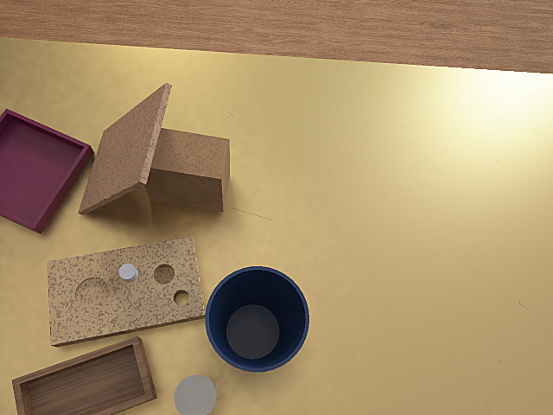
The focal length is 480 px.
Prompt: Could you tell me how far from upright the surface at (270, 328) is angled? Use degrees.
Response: 90 deg

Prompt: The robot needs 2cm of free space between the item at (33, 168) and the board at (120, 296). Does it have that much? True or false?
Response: true

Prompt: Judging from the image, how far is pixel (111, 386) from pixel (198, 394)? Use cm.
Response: 9cm

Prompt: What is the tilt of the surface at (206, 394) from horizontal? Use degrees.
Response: 0 deg

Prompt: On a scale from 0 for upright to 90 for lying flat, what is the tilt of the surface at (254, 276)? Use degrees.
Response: 8 deg

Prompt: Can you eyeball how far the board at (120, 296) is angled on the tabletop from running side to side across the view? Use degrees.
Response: 12 deg

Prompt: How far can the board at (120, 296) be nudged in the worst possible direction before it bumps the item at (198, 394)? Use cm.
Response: 5cm

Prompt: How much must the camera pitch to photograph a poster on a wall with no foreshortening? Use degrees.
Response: 68 deg

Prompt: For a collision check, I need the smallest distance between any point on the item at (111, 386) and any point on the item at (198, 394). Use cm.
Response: 2cm

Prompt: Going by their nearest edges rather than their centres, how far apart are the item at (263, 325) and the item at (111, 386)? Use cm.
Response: 7cm

